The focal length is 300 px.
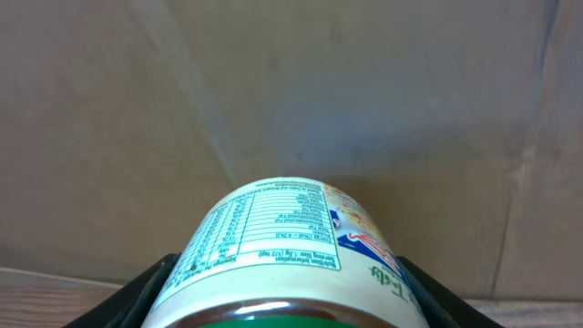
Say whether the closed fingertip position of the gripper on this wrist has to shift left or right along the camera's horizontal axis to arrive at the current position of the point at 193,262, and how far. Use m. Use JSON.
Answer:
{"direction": "left", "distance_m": 0.022}

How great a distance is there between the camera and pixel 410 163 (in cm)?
14.0

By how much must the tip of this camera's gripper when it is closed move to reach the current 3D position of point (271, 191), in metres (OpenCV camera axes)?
(-0.005, -0.026, -0.008)

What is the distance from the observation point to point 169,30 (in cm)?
11.9

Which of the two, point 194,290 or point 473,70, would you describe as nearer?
point 194,290

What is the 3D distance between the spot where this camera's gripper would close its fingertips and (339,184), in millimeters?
72

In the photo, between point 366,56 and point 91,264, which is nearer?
point 366,56

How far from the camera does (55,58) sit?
14.0cm

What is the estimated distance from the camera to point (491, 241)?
0.164 metres

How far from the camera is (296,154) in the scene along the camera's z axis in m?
0.149

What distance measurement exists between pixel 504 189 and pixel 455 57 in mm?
74

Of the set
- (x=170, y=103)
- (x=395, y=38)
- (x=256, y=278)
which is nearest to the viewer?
(x=256, y=278)

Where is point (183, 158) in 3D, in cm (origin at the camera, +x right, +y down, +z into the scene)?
(-6.0, -0.2, 16.7)

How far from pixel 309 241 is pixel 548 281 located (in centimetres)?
19.3

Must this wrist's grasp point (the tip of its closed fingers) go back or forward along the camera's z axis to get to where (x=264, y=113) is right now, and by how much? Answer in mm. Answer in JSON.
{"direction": "forward", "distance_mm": 42}

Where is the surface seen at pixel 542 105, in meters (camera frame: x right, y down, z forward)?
(0.096, -0.022, 0.111)

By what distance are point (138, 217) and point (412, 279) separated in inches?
7.99

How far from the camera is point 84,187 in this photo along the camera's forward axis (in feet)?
0.688

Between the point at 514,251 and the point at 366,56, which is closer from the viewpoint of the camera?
the point at 366,56

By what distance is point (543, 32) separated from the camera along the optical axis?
0.316 feet

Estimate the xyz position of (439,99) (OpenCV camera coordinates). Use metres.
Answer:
(0.060, -0.025, 0.117)

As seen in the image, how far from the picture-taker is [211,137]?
5.98 inches

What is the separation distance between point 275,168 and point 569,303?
20.2cm

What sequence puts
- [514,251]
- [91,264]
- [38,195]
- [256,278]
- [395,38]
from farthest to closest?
1. [91,264]
2. [38,195]
3. [514,251]
4. [395,38]
5. [256,278]

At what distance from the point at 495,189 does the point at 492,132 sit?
0.113ft

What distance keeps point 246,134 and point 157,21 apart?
61mm

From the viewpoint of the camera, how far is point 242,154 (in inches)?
6.13
